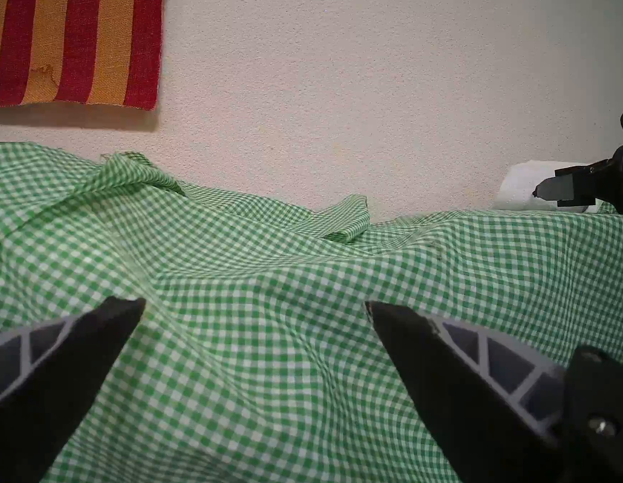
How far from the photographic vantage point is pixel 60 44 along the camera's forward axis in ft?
1.30

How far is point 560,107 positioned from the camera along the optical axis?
2.037 ft

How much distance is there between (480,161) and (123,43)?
23.10 inches

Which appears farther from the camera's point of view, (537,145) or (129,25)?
(537,145)

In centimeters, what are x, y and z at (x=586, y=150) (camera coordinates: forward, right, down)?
(65.5, 54.5, -16.9)

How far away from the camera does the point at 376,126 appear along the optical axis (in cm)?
53.8

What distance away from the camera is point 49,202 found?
0.14m

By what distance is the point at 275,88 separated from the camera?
0.49m

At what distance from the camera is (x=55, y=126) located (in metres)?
0.42

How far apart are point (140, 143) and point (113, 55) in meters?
0.13

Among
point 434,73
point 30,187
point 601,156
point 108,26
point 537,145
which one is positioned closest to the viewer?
point 30,187

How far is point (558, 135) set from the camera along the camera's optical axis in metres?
0.63

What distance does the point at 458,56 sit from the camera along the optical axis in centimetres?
55.0

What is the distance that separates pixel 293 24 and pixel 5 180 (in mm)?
456

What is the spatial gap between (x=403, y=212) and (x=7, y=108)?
0.62 metres

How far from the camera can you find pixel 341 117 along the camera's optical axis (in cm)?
52.1

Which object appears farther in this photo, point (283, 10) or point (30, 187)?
point (283, 10)

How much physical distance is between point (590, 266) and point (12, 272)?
0.33 m

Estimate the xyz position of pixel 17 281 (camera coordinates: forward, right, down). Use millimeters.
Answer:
(124, -122, 19)

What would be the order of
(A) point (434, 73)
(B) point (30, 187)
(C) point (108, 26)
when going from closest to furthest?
1. (B) point (30, 187)
2. (C) point (108, 26)
3. (A) point (434, 73)

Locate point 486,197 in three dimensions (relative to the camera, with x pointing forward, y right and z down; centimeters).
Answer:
(61.1, 30.1, -7.3)

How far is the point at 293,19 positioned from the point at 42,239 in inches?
18.88

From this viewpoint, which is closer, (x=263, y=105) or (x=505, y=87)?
(x=263, y=105)
